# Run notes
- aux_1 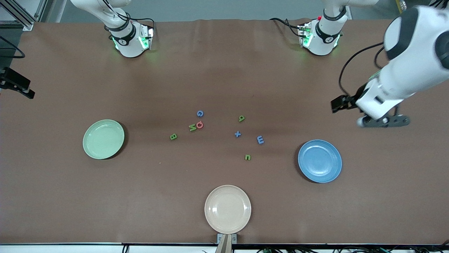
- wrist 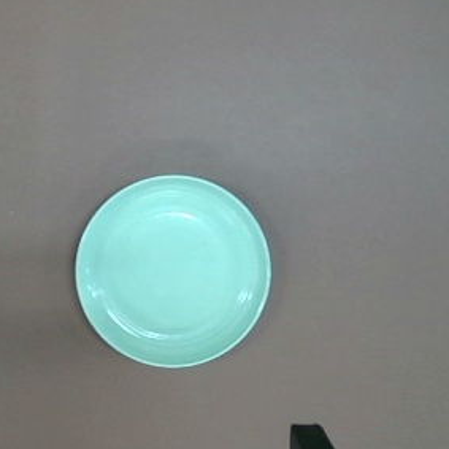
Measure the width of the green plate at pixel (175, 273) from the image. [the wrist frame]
about 20.0 centimeters
